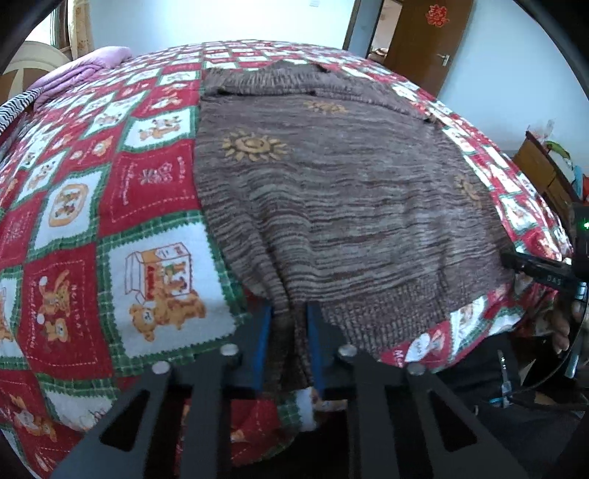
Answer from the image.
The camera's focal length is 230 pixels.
In terms of depth, which comes first from the camera: the spot at pixel [443, 238] or the spot at pixel [126, 318]? Answer in JSON.

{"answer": "spot at pixel [126, 318]"}

In terms of depth, which comes first from the camera: the spot at pixel [473, 184] or the teddy-bear quilt @ [147, 184]? Answer in JSON.

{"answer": "teddy-bear quilt @ [147, 184]"}

In terms of depth, which comes first from the camera: the spot at pixel [423, 244] or the spot at pixel [288, 62]? Answer in JSON.

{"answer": "spot at pixel [423, 244]"}

Can you estimate how far the spot at pixel [473, 184] is from the teddy-bear quilt @ [147, 184]? Use cm. Answer in JSON.

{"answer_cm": 38.9}

Looking at this photo, what's the depth of the spot at pixel [255, 162]? Use cm. Answer in JSON.

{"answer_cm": 16.4}

I want to know how far the spot at pixel [435, 287] is from the camera. Use cm. Answer in JSON.

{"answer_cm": 15.1}

Please give distance of the spot at pixel [255, 162] from the spot at pixel [435, 287]. Use cm. Answer in JSON.

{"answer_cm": 17.4}

